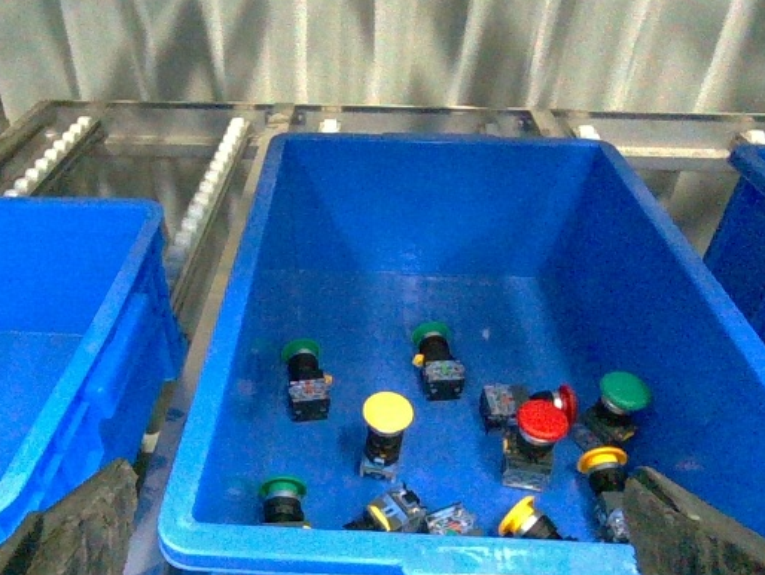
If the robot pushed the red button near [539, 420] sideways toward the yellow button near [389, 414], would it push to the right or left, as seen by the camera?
left

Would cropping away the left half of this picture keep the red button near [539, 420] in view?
yes

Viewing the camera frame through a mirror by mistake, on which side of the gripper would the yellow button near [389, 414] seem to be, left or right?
left

